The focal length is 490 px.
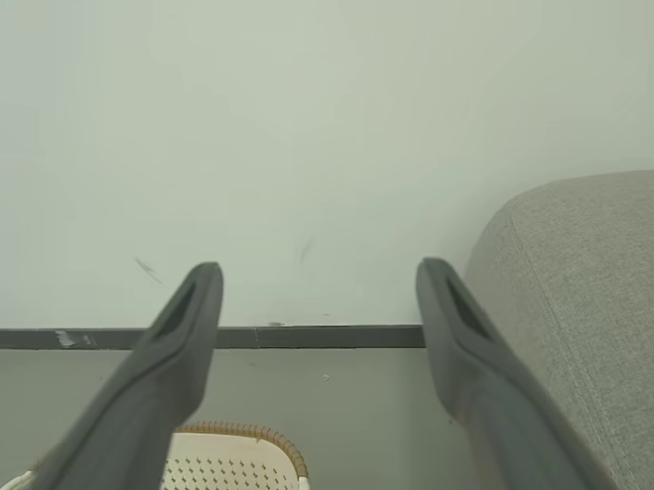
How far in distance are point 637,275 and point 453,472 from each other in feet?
1.21

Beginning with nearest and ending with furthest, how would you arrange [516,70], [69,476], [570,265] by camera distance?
[69,476], [570,265], [516,70]

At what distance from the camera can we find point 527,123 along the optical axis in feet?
1.84

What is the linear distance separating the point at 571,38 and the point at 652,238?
10.03 inches

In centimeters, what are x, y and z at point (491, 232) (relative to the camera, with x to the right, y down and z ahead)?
(15.6, -1.1, 47.9)

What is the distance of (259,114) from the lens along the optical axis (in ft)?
1.94

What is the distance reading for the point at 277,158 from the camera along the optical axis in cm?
61.8

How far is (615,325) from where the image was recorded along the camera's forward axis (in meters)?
0.30

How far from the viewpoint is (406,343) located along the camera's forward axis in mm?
766

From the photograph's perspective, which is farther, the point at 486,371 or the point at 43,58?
the point at 43,58

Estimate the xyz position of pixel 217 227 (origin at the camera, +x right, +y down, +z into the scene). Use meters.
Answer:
(-0.153, -0.024, 0.689)

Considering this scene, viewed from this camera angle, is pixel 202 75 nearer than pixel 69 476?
No

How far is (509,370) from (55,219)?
0.77 m

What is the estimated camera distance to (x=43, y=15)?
55.4 centimetres

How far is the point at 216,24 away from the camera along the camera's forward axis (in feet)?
1.77

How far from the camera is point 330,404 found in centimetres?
69.6

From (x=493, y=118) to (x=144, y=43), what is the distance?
40.4 cm

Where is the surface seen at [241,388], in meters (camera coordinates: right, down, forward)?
(-0.129, 0.219, 0.739)

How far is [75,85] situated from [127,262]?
0.880 ft

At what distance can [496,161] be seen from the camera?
0.59m

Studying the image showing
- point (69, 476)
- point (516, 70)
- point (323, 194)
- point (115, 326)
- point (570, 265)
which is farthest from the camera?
point (115, 326)

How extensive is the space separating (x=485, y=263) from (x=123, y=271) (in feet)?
1.78
